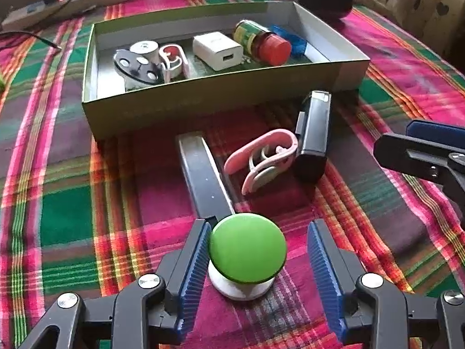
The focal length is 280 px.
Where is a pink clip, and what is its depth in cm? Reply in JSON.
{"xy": [266, 149], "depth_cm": 17.7}
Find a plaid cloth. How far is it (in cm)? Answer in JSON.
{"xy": [78, 234], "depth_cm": 13.3}
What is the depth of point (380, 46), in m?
0.351
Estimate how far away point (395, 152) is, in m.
0.132
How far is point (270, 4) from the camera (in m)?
0.308
